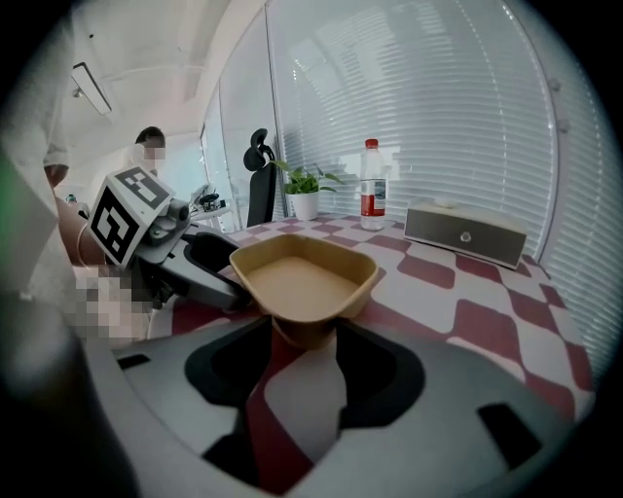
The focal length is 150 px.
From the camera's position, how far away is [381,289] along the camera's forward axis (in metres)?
0.167

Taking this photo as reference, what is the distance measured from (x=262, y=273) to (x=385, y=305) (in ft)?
0.477

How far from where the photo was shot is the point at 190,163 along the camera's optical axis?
2.385 meters

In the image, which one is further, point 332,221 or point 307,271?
point 332,221

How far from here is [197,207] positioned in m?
1.515

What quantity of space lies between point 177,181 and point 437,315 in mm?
3882

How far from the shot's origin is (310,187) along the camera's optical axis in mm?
471

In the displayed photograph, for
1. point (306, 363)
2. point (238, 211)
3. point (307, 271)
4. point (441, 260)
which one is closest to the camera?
point (306, 363)

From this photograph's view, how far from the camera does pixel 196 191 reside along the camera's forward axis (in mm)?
1511

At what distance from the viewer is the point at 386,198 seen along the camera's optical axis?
0.448m

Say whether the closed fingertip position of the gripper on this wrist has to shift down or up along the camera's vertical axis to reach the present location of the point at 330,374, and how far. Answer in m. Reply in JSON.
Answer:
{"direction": "down", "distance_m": 0.042}

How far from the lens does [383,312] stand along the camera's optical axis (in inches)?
5.33

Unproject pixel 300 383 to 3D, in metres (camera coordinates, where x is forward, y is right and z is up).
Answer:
(0.086, -0.005, -0.099)

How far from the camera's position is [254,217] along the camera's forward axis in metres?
0.761

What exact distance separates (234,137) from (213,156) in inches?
42.27

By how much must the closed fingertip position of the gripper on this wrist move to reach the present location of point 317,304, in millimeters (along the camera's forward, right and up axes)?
(28, 18, 0)

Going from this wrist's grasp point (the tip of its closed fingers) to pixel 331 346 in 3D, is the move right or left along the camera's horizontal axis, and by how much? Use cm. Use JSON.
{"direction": "right", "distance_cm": 2.8}

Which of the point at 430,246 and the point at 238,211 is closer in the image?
the point at 430,246

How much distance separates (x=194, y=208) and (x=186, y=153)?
79.18 inches

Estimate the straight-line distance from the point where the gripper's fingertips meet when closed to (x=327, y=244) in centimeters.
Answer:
8.1

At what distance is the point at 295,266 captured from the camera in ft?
0.593

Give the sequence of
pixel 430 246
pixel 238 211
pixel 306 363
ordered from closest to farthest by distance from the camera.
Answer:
1. pixel 306 363
2. pixel 430 246
3. pixel 238 211

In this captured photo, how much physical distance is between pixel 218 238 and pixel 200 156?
12.181 feet

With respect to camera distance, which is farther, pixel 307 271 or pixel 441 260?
pixel 441 260

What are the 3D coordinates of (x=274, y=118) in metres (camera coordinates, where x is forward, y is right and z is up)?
(0.658, -0.177, 0.734)

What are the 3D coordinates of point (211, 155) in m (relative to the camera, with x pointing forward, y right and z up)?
(1.855, -1.492, 1.478)
